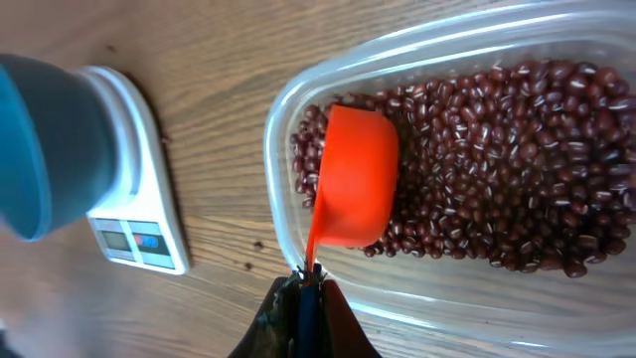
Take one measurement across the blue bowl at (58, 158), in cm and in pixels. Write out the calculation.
True size ≈ 13.4 cm
Edge pixels: (58, 68), (58, 227)
Size in pixels = 227 - 68 = 159 px
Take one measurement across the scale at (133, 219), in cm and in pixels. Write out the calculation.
True size ≈ 21.6 cm
Edge pixels: (98, 67), (144, 267)
Size in pixels = √((144 - 98)² + (267 - 67)²) = 205 px
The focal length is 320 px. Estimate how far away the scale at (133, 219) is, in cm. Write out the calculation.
Depth = focal length · true size / size in pixels = 320 · 21.6 / 205 = 33.7 cm
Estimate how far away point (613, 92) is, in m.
0.11
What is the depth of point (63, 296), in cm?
56.5
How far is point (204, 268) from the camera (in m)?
0.33
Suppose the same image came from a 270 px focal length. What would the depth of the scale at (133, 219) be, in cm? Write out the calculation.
Depth = focal length · true size / size in pixels = 270 · 21.6 / 205 = 28.4 cm
